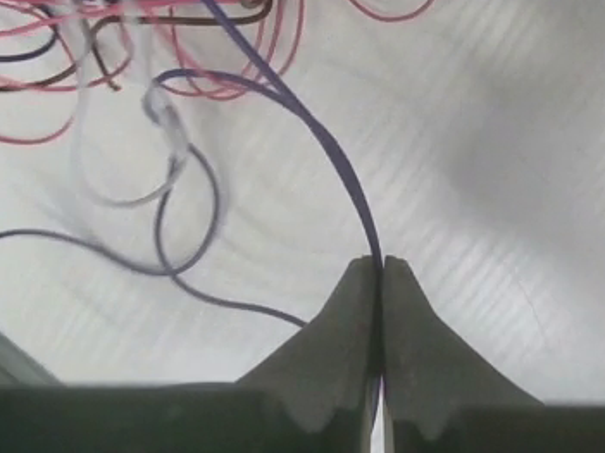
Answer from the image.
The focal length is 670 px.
the spot at (195,353) camera distance: 24.1 cm
the spot at (380,150) camera depth: 19.7 cm
the spot at (561,341) camera distance: 19.4 cm
more distant of the spot at (367,97) / the spot at (42,204): the spot at (42,204)
the spot at (367,97) ↔ the spot at (42,204) distance: 12.4 cm
direct distance the spot at (574,257)–the spot at (452,188): 4.0 cm
distance camera to the spot at (452,188): 19.3 cm
